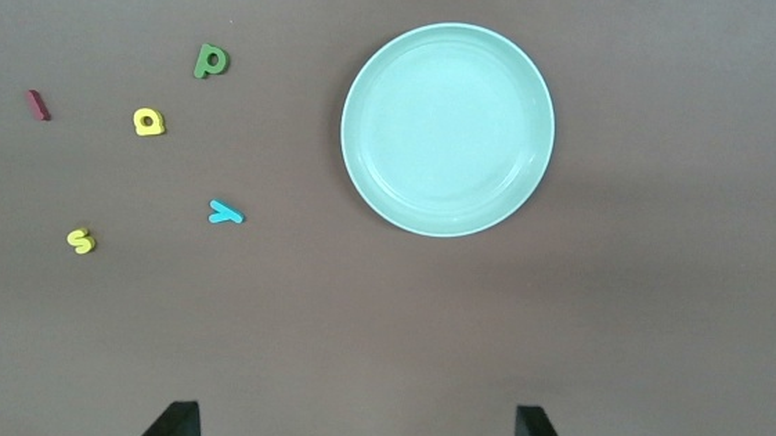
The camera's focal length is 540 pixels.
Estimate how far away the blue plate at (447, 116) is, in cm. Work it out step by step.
Actual span ≈ 19.8 cm
Edge pixels: (447, 24), (447, 235)
Span in pixels = 235 - 24 = 211 px
Depth = focal length * actual span / span in pixels = 540 * 19.8 / 211 = 50.7 cm
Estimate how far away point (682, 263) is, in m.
0.57
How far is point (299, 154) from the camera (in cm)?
52.5
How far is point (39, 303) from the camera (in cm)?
56.8
